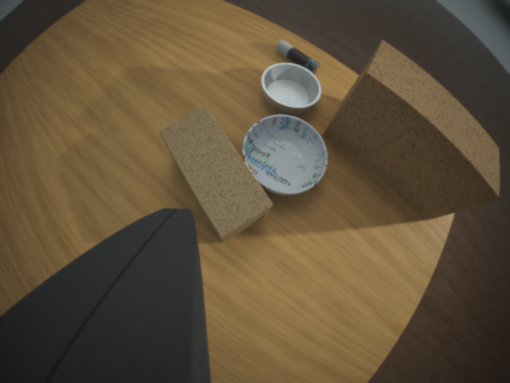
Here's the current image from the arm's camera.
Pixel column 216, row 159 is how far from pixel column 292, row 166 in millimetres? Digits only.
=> 92
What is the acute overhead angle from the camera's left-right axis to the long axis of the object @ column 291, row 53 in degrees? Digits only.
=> 42
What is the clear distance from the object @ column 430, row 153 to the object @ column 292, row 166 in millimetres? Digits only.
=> 21
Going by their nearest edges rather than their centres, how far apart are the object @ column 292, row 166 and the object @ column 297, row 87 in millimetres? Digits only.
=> 15
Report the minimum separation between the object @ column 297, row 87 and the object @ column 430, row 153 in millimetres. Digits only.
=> 25
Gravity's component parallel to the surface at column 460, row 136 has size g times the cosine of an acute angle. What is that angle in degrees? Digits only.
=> 90
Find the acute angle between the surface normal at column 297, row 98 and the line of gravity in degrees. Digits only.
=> 0
